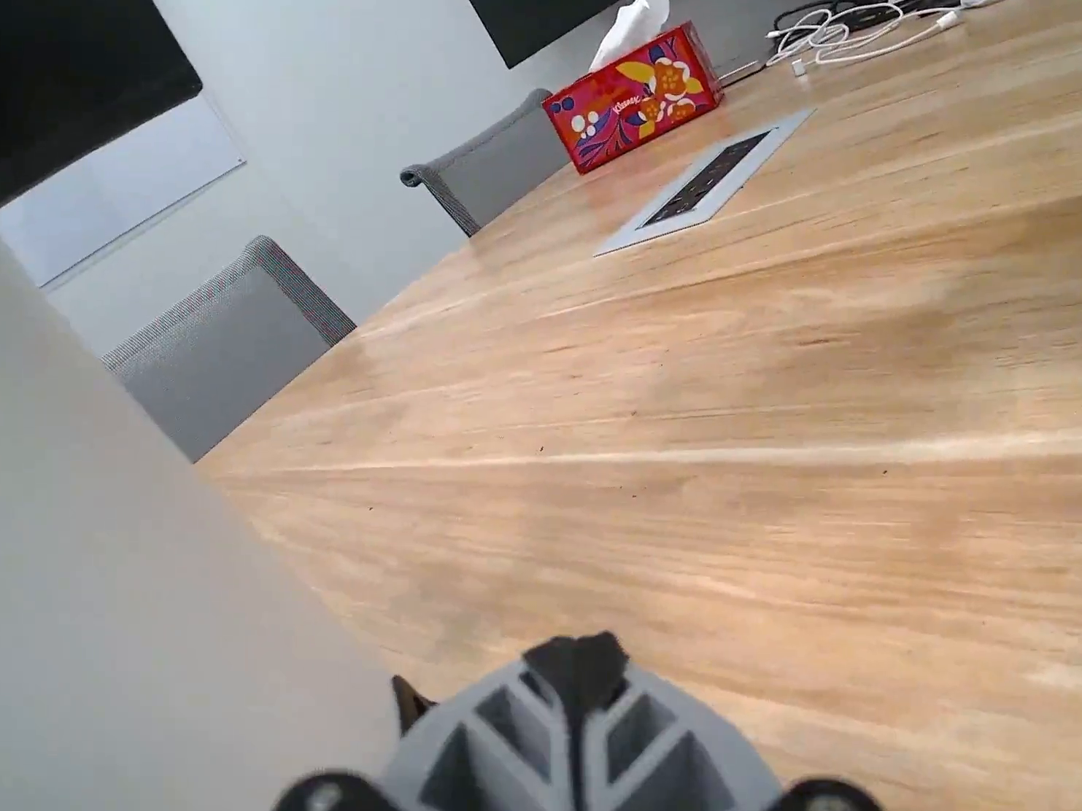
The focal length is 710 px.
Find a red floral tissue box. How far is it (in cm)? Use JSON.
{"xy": [651, 88], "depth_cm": 96.1}
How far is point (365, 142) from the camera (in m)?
2.15
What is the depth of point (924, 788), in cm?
13.2
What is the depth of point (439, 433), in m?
0.44
